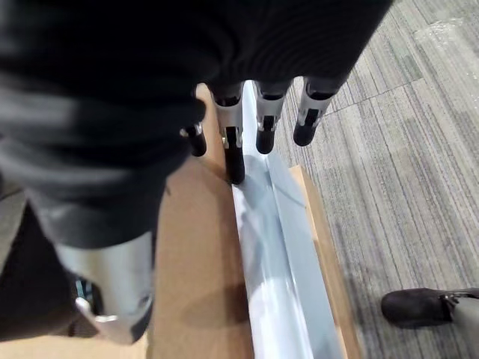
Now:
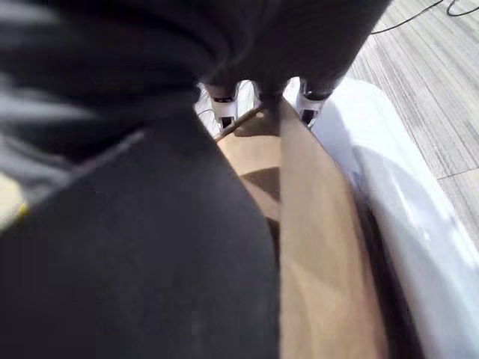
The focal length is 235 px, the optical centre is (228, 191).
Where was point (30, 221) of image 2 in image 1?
on the gripper
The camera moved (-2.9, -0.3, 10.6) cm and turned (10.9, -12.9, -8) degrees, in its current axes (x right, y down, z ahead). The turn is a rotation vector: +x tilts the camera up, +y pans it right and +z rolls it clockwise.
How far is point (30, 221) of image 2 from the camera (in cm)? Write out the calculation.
Match in image 1: it moves with the camera, so can't triangulate
Estimated depth ≈ 3.6 cm
